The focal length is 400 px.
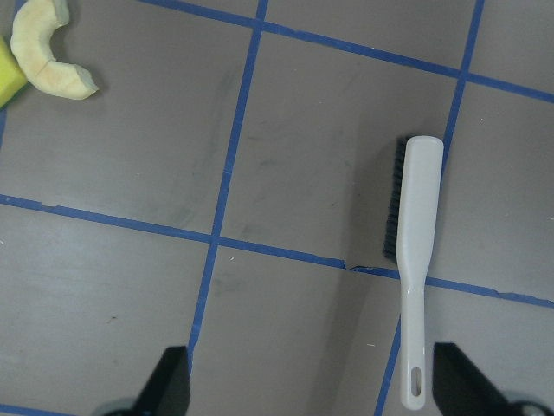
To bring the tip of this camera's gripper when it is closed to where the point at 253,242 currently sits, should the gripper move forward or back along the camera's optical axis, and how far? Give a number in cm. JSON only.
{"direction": "forward", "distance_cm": 29.6}

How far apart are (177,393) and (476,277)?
1.461ft

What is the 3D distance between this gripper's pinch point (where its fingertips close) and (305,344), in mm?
333

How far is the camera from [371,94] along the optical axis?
0.45 metres

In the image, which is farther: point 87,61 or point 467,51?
point 467,51

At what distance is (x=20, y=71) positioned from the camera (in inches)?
15.75

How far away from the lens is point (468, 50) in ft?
1.48

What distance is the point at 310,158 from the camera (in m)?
0.45

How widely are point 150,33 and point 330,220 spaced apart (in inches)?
11.07

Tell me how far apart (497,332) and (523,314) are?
39 mm

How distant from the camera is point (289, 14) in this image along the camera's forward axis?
1.414 ft

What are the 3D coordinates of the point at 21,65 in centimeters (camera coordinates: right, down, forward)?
(-26.2, -14.0, 39.9)

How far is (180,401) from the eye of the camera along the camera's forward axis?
0.13 metres

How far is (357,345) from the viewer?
0.48 meters

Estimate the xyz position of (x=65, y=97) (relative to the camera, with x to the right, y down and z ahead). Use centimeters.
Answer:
(-23.0, -11.4, 42.3)

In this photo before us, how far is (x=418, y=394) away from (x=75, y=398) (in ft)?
1.25

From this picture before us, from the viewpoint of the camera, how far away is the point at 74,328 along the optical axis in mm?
450

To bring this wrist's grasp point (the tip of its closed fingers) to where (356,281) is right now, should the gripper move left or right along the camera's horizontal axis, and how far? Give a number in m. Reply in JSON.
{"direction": "right", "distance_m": 0.076}

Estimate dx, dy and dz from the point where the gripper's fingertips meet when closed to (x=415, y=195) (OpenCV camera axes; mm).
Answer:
(128, -70, 257)

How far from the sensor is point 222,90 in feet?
1.43

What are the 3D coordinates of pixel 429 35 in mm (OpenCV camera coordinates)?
(165, -189, 445)

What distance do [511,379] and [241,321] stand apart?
0.35 metres

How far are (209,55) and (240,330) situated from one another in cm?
31.1
